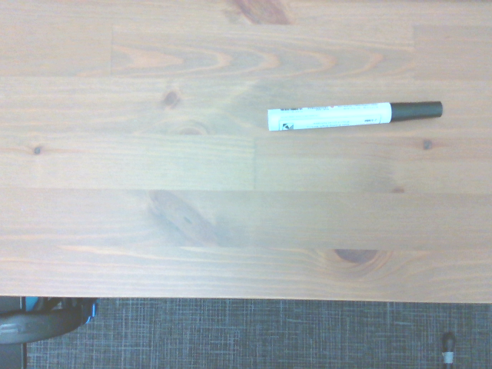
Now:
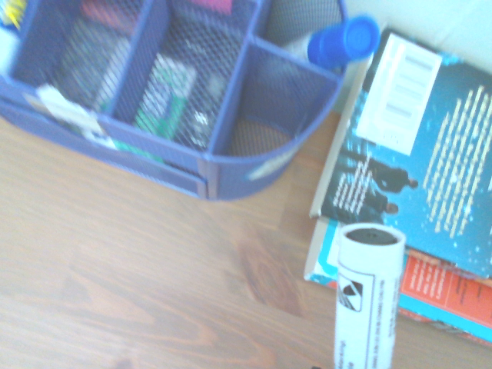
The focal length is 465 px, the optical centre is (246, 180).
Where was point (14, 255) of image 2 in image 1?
[67, 45]
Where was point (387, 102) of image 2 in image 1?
out of view
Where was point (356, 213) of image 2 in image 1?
out of view
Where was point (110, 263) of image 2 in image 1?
[136, 30]
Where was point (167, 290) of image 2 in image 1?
[185, 37]
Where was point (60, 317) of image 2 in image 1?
[116, 78]
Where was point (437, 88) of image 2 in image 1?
out of view
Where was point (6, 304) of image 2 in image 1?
[75, 80]
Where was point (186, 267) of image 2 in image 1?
[192, 16]
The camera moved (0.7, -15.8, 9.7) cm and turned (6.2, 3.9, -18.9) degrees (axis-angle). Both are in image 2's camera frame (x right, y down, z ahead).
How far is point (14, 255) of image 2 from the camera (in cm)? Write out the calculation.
In image 1: (67, 45)
Lens distortion: small
Corrected for the turn = (67, 45) rotated by (-6.2, -3.9, 18.9) degrees = (82, 40)
Parallax in y = 40 − 255 = -215 px
Pixels from centre = 40 − 180 = -140 px
Depth = (focal length × move down − pixels from centre × move ahead) / parallax = (465 × (-15.8) − (-140) × 9.7) / (-215) = (-7347 − (-1358)) / (-215) = -5989 / (-215) = 27.9 cm
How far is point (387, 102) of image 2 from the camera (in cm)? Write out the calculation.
In image 1: out of view, so can't triangulate
Depth ≈ 27.5 cm
